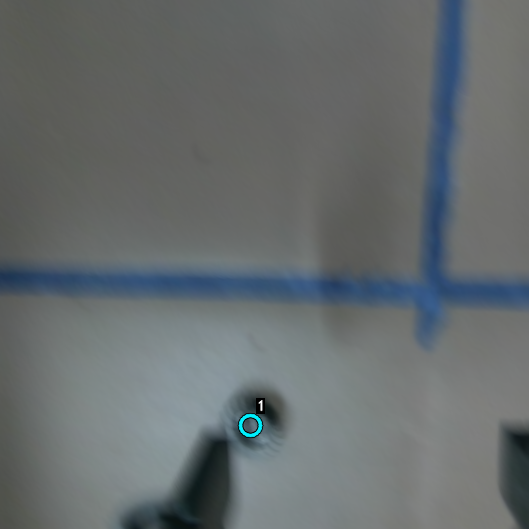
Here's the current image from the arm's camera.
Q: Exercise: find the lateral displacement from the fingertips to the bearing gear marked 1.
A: left 44 mm
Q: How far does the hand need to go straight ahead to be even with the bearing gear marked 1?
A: about 52 mm
